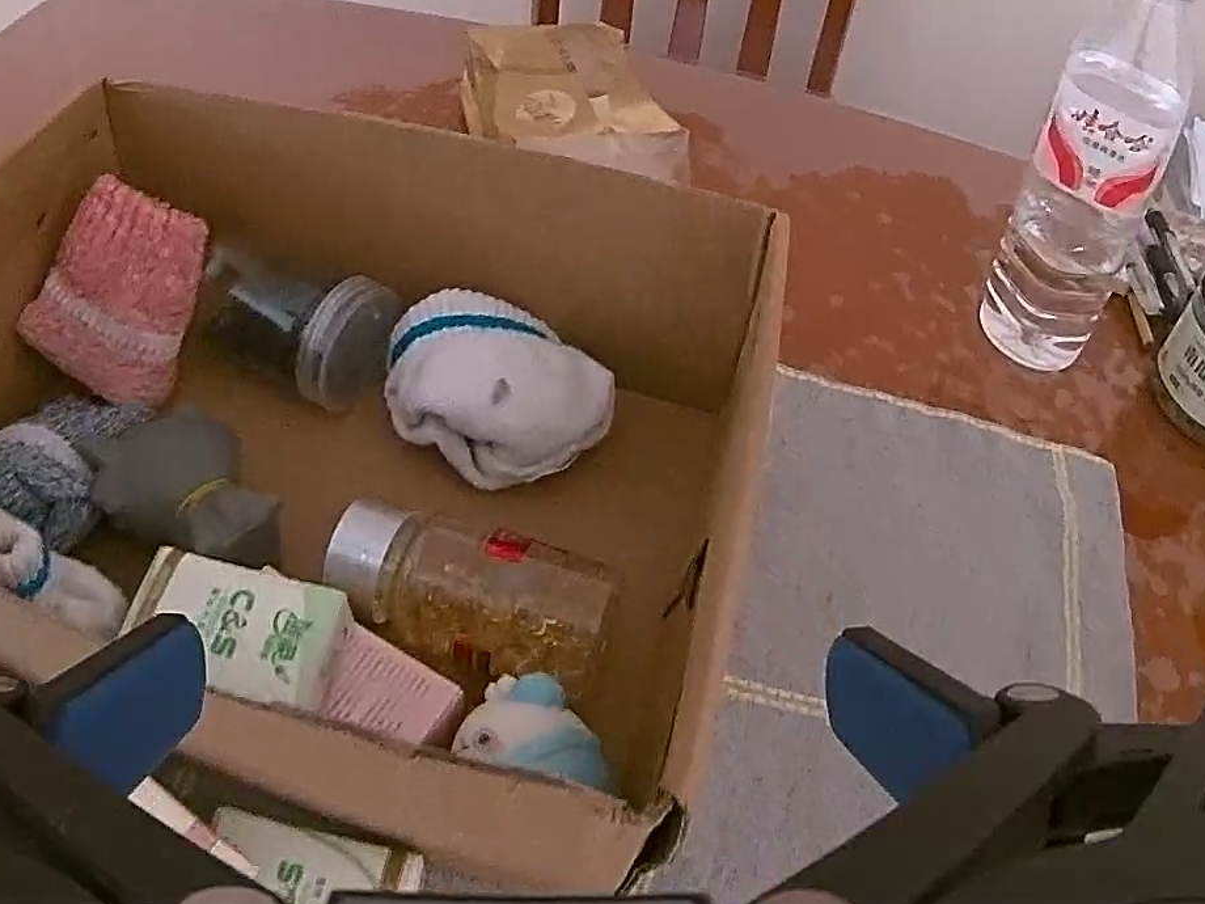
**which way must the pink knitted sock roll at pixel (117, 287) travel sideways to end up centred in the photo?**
Right.

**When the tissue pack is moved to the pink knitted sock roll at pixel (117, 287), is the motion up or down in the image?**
Up.

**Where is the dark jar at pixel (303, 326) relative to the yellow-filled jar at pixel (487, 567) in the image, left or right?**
Left.

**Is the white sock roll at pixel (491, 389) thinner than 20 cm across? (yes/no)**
Yes.

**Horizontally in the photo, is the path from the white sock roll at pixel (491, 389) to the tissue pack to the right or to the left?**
Left.

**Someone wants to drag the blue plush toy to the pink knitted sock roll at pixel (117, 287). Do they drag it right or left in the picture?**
Left.

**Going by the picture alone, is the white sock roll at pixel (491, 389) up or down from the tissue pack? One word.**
Up.

